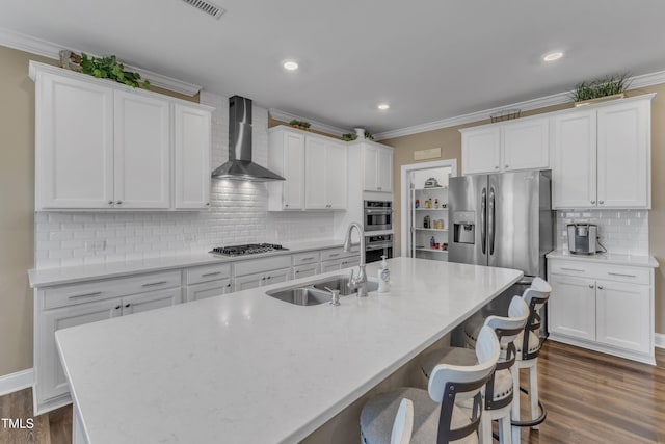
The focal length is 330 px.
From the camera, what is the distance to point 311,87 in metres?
3.71

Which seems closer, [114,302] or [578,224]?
[114,302]

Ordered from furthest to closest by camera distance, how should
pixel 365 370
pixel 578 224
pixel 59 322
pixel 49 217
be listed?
pixel 578 224 > pixel 49 217 > pixel 59 322 > pixel 365 370

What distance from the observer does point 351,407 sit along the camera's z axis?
1.40 meters

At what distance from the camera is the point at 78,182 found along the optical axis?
2.66m

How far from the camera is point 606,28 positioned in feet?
8.27

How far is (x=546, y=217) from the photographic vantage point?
143 inches

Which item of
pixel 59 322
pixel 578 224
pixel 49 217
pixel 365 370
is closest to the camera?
pixel 365 370

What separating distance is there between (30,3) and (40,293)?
196cm

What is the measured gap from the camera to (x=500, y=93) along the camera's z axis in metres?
3.83

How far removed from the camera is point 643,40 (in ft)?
8.86

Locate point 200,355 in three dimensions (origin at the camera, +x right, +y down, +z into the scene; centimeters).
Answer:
(-46, 46, 114)

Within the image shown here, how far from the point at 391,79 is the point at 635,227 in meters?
3.02

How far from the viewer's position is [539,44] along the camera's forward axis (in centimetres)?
273

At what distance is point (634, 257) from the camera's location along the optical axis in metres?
3.34

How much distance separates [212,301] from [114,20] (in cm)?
220

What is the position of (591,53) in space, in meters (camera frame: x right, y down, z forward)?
(2.28, -1.48, 2.90)

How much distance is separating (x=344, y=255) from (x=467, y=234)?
1.67 metres

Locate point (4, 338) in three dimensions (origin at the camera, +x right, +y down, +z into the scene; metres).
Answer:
(-2.58, 0.92, 2.60)

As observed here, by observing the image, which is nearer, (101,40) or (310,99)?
(101,40)

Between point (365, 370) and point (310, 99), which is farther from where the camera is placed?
point (310, 99)

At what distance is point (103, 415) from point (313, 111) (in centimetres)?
428

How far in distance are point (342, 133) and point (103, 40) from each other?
140 inches
